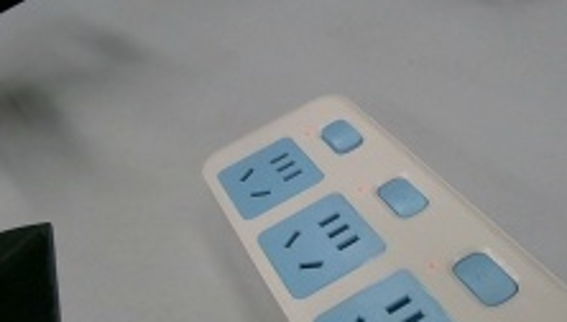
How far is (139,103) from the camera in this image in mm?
349

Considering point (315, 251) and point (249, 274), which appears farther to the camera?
point (249, 274)

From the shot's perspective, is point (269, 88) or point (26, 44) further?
point (26, 44)

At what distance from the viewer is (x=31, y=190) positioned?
0.311 meters

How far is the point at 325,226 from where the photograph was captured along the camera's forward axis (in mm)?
189

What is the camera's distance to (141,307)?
22.4 cm

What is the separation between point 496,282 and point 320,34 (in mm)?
223

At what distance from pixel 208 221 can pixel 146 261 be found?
33 mm

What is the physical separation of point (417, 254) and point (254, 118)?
0.494ft

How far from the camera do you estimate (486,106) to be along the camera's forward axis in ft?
0.836

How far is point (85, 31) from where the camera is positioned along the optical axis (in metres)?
0.462

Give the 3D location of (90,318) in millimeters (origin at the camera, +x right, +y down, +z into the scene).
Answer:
(-81, 66, 227)

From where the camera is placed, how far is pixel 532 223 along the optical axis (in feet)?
0.664

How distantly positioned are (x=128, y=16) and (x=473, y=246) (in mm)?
371

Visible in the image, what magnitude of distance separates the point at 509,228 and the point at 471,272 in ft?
0.168

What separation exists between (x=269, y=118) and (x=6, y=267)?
225 mm

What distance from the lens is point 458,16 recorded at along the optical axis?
317mm

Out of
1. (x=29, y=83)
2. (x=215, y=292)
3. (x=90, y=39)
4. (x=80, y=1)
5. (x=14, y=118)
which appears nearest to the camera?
(x=215, y=292)

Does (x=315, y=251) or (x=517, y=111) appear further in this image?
(x=517, y=111)

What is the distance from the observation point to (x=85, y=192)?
0.968 feet

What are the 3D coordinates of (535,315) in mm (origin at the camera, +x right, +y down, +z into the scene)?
(66, 41, 146)

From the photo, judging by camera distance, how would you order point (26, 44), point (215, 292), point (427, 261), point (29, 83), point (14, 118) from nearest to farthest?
1. point (427, 261)
2. point (215, 292)
3. point (14, 118)
4. point (29, 83)
5. point (26, 44)

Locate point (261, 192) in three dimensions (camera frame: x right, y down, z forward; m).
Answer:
(-0.008, 0.012, 0.211)
